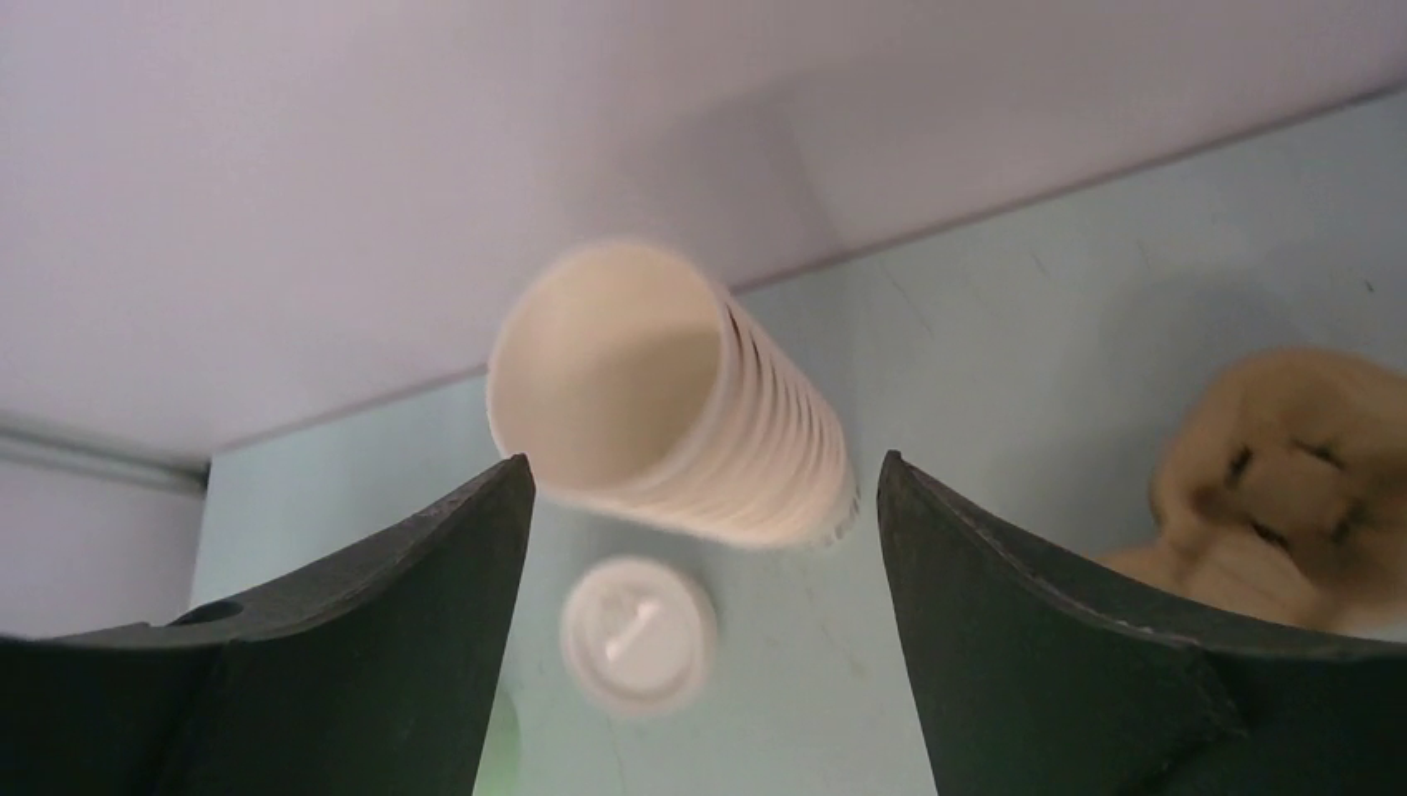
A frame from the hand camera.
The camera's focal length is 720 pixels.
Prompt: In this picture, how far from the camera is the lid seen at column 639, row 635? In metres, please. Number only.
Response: 0.435

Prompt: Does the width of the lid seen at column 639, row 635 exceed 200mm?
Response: no

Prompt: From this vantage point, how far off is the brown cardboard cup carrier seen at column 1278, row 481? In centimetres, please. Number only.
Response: 33.6

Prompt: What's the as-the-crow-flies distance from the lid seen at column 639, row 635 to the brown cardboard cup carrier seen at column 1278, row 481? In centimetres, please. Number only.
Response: 34.4

